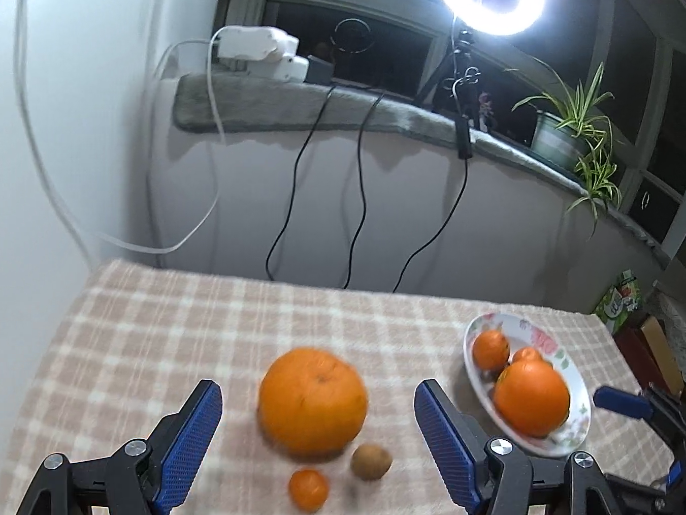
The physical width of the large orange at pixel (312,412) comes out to 7.0 centimeters.
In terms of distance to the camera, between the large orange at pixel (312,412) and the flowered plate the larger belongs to the flowered plate.
